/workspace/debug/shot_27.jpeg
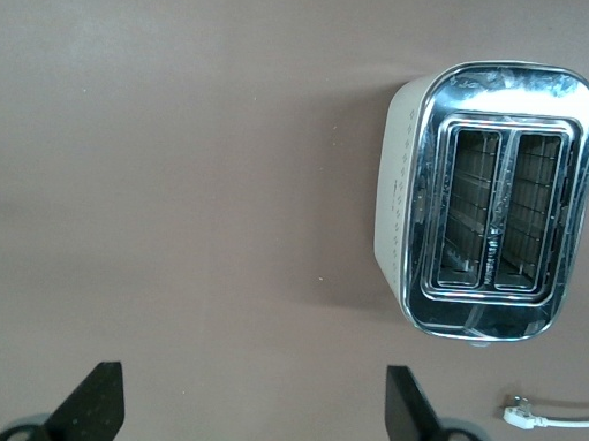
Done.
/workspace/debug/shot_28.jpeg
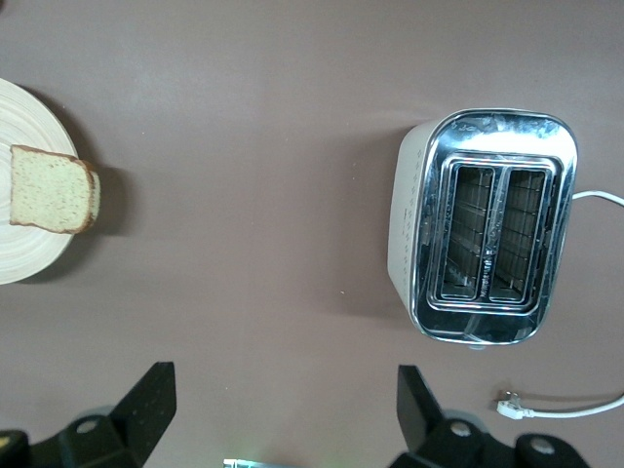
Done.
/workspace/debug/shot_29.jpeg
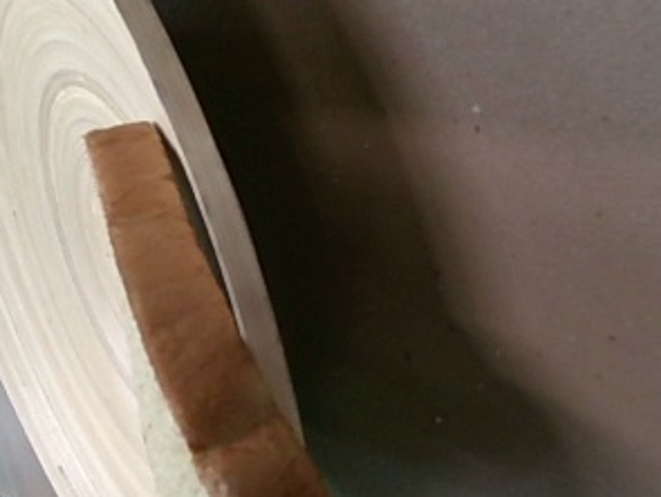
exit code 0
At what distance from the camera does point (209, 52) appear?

231 mm or so.

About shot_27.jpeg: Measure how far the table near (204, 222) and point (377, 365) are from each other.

Approximately 307 mm.

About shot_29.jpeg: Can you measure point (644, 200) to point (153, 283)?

Looks like 89 mm.

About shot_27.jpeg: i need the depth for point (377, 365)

Roughly 620 mm from the viewpoint.

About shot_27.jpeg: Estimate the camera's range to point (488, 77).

Close to 361 mm.

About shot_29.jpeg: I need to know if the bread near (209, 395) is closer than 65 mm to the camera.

no

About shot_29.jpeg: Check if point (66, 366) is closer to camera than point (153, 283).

no

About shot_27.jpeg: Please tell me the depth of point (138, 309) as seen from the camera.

It's roughly 606 mm from the lens.

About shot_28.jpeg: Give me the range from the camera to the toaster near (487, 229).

Maybe 390 mm.

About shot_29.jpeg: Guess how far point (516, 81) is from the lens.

It's about 149 mm away.

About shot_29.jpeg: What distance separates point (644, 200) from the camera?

I'd estimate 134 mm.

